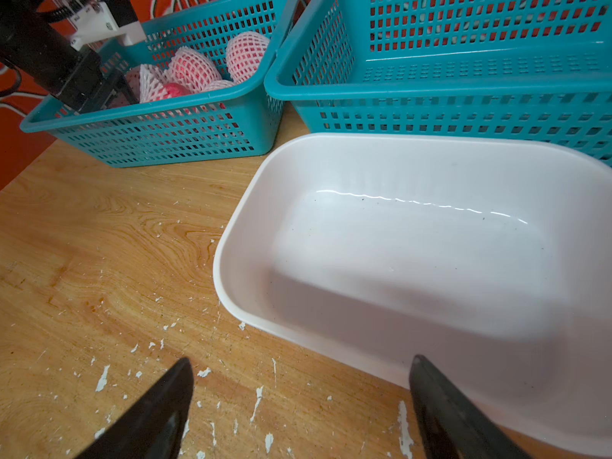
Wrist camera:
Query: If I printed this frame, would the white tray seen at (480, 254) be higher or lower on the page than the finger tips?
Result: higher
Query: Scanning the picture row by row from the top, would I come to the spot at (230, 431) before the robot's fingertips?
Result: no
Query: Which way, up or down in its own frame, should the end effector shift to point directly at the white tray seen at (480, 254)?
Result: down
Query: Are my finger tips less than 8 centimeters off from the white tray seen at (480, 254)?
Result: no
